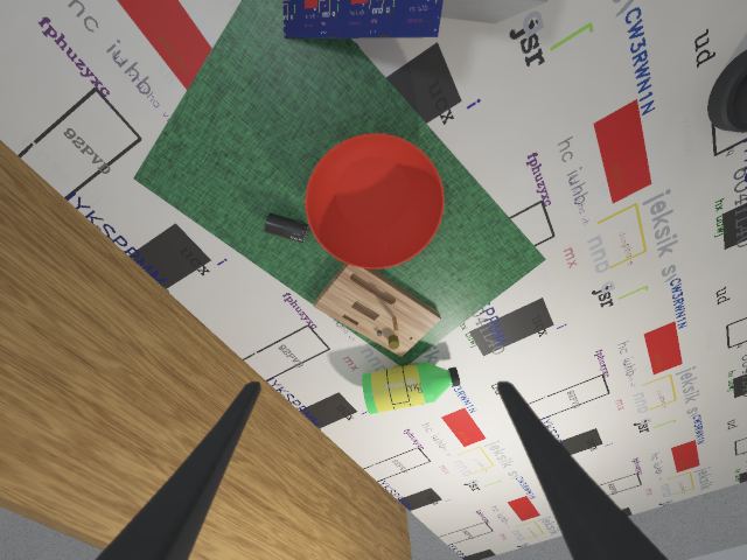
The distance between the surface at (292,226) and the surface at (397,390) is 12 inches.
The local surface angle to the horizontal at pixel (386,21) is 47 degrees.
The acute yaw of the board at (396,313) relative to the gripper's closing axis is 38 degrees.
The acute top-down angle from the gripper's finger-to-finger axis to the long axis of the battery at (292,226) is 20 degrees.
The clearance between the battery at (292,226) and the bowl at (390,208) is 1 inch.
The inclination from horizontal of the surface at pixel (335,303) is 0 degrees.
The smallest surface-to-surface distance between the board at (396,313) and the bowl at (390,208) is 1 inch.
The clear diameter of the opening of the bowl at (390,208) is 6 inches.
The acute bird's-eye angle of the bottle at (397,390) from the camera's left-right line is 13 degrees.
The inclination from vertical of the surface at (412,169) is 45 degrees.
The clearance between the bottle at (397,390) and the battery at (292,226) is 10 inches.
